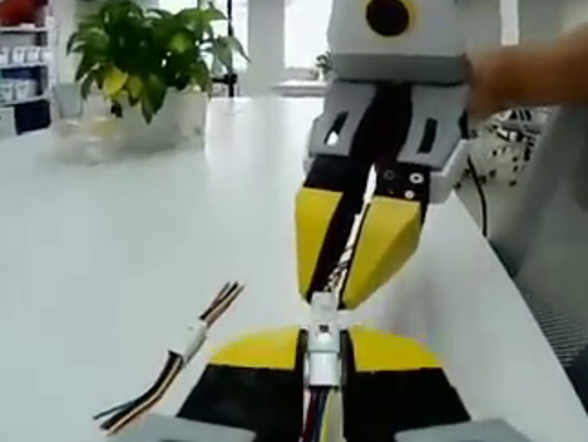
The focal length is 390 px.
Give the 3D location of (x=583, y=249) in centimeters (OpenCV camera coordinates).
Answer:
(22.5, 3.4, 24.3)

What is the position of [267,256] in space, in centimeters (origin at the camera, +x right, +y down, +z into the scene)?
(-2.4, 3.2, 34.5)

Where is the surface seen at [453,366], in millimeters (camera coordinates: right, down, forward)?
(91, 90, 204)

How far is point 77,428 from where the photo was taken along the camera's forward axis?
0.157 m

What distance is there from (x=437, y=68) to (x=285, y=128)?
0.821 metres

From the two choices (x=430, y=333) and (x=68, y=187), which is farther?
(x=68, y=187)

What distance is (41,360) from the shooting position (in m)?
0.198

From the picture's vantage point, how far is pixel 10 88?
4.162 m

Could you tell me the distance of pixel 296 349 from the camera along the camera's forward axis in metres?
0.102

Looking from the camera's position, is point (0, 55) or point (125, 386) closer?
point (125, 386)

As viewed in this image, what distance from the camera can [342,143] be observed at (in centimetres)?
18.7

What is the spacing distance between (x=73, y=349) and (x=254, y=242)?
0.204 meters

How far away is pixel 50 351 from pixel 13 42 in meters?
6.076

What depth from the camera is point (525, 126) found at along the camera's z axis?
2.951 metres

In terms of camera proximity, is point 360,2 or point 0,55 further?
point 0,55

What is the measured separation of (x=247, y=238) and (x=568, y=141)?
314mm

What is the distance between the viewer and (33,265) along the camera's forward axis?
1.001ft

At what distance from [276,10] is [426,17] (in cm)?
570.6

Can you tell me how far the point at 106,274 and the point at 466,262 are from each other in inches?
12.30

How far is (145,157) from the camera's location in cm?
70.2

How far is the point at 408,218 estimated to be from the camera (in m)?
0.150

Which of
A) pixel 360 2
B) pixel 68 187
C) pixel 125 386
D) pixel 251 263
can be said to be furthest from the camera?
pixel 68 187

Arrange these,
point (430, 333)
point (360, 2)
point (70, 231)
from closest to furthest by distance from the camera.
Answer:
point (360, 2) → point (430, 333) → point (70, 231)
